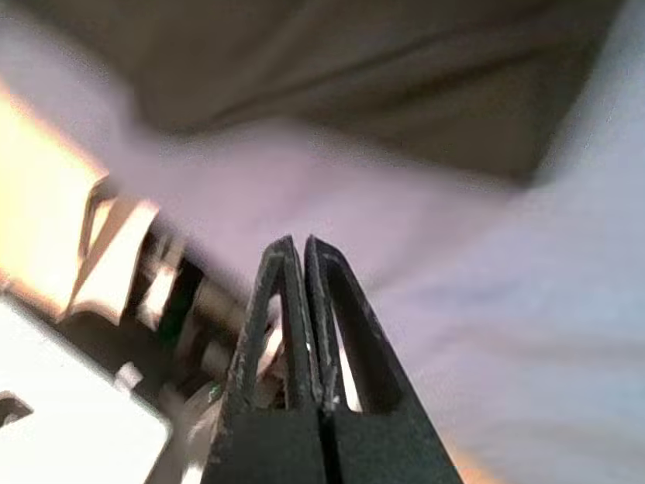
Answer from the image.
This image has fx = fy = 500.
Operator: What's the z-distance of point <226, 43> from the camera?
Robot: 7.9 inches
Operator: In this picture, how far from the camera is the shirt located at <343, 93>?
Robot: 7.5 inches
Operator: What's the depth to point <343, 127>?
Robot: 7.9 inches
Operator: How far is the shirt located at <343, 93> away from point <343, 127>?
Robot: 0.6 inches
Operator: Can you tell me which is farther away, point <548, 224> or point <123, 43>?
Robot: point <123, 43>
Operator: For this photo, is point <419, 315> or point <105, 393> closer to the camera?
Robot: point <419, 315>
Operator: From where this photo was taken, how far away is point <455, 255>?
Robot: 8.1 inches
